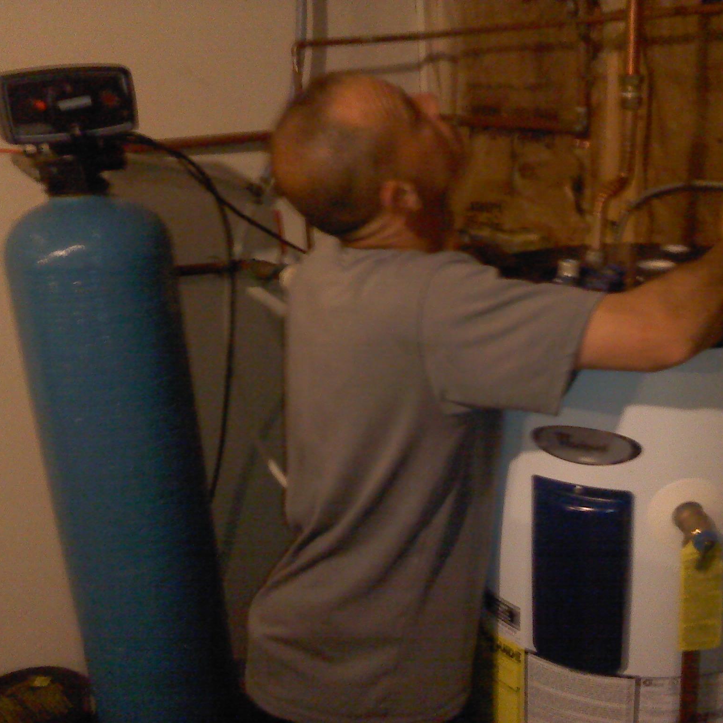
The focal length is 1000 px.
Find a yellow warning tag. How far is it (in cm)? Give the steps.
Location: (701, 598)
Edge pixels: (699, 649), (702, 554)
Span in the image = √((702 - 699)² + (649 - 554)²) = 95 px
True span ≈ 13.0 cm
Depth = focal length × true span / span in the image = 1000 × 13.0 / 95 = 136.8 cm
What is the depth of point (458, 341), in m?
1.277
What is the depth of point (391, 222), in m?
1.412
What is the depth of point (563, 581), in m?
1.446
